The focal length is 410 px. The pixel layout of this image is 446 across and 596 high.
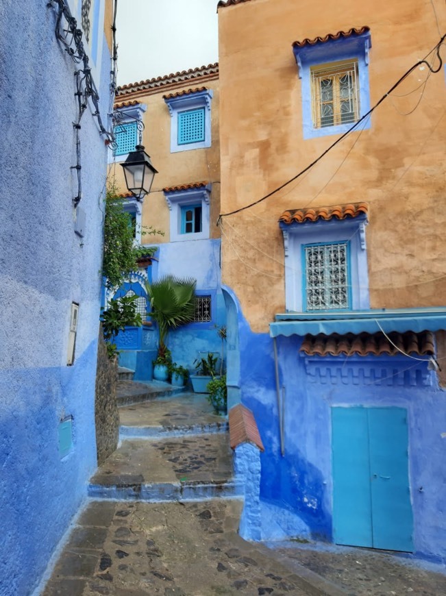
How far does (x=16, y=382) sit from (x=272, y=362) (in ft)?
17.8

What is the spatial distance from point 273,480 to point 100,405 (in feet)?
12.3

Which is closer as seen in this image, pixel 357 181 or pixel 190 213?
pixel 357 181

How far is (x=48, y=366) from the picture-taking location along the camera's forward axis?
13.5 feet

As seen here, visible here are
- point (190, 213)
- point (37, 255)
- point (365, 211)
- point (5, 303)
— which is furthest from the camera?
point (190, 213)

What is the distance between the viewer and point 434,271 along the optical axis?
24.6 feet

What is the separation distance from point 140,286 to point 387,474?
10062 mm

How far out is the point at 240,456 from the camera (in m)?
5.80

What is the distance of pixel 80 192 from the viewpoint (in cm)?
482

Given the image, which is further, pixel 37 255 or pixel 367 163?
pixel 367 163

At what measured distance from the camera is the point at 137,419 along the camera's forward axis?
819 cm

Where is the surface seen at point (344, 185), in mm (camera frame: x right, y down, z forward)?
(2452, -2266, 8164)

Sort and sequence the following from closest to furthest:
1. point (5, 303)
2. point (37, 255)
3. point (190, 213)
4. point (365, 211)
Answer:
point (5, 303) → point (37, 255) → point (365, 211) → point (190, 213)

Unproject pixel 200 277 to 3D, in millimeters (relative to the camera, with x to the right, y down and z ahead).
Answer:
(-775, -693, 13914)

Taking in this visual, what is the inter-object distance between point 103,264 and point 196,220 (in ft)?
28.4

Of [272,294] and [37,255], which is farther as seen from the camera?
[272,294]

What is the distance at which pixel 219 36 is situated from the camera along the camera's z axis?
9398 mm

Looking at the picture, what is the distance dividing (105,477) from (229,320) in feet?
13.9

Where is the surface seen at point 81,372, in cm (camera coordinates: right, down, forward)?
(-180, 94, 515)

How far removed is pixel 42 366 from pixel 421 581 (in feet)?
20.9

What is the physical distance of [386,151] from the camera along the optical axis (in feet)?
26.2

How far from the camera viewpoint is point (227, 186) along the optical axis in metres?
8.94

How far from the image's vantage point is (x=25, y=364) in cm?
357
